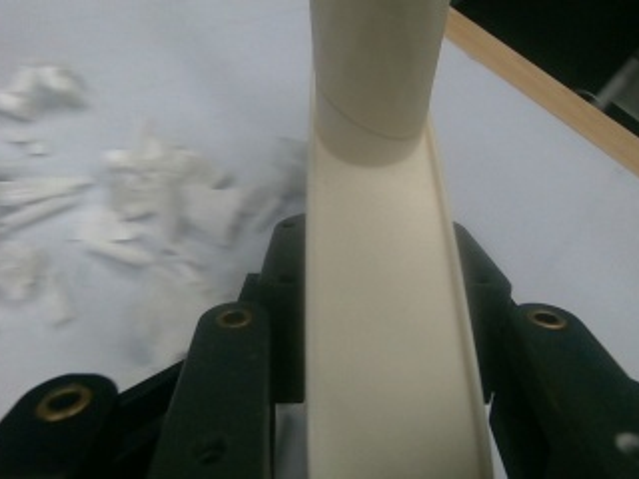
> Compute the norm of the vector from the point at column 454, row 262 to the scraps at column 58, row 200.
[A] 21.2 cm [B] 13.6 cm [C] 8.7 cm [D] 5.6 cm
B
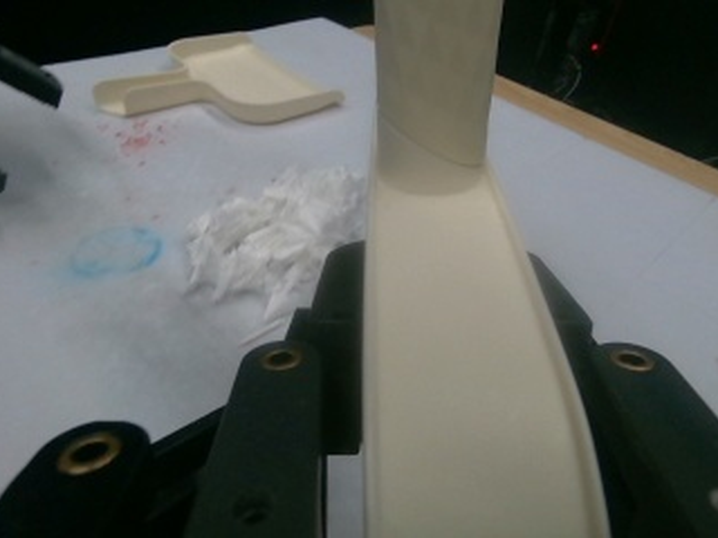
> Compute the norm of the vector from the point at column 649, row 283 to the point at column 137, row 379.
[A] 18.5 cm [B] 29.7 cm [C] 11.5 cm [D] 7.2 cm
B
